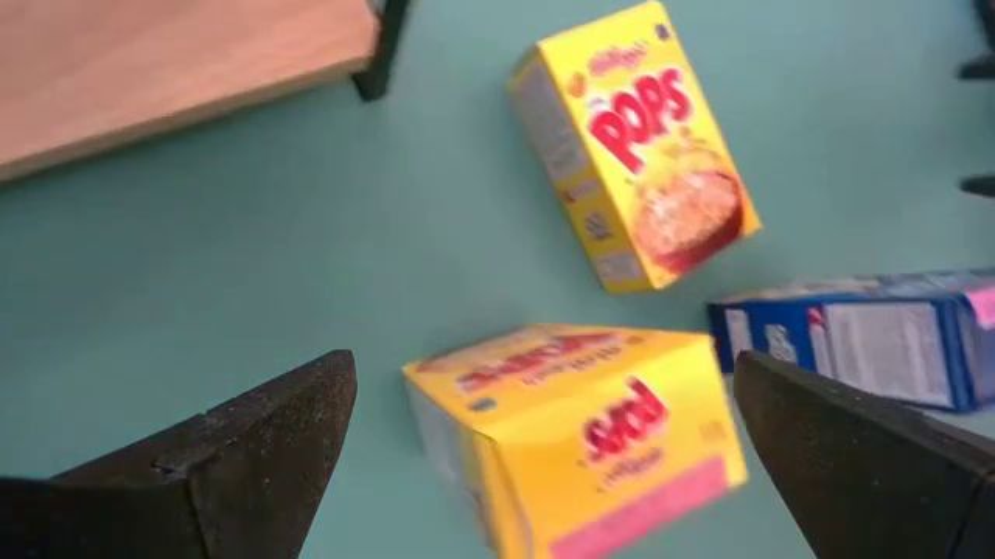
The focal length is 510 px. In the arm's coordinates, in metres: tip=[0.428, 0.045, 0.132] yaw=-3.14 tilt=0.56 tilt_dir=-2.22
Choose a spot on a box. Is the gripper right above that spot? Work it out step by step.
Box: pixel (568, 434)
Going straight down, the gripper lands at: (422, 349)
Gap right in the picture: about 0.009 m
Gap up in the picture: about -0.016 m
Picture right, in the arm's axes = (cos(yaw), sin(yaw)) = (cos(-3.14), sin(-3.14)) = (-1.000, -0.002)
Picture up, in the arm's axes = (-sin(yaw), cos(yaw)) = (0.002, -1.000)
Move = gap right * picture right + gap up * picture up = 0.009 * (-1.000, -0.002) + (-0.016) * (0.002, -1.000) = (-0.009, 0.016) m
Goal = tip + move = (0.428, 0.045) + (-0.009, 0.016) = (0.419, 0.061) m
Distance to move = sqrt((-0.009)^2 + 0.016^2) = 0.018 m
Lined up (within 0.02 m)? 0.018 < 0.02, so yes
